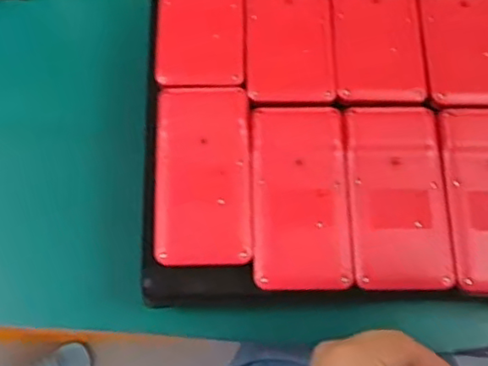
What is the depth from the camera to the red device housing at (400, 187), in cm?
39.5
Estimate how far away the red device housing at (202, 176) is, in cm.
40.0
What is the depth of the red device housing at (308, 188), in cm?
39.4
